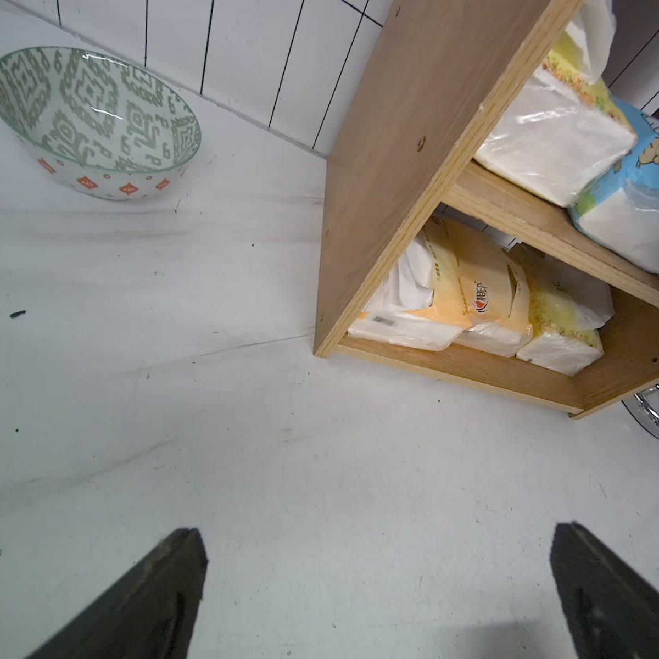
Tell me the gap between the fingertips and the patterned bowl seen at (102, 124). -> Approximately 35 centimeters.
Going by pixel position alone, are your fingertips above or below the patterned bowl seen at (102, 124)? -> Below.
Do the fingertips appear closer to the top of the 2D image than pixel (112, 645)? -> Yes.
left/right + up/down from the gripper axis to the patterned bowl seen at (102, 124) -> Left 21 centimeters / up 9 centimeters.
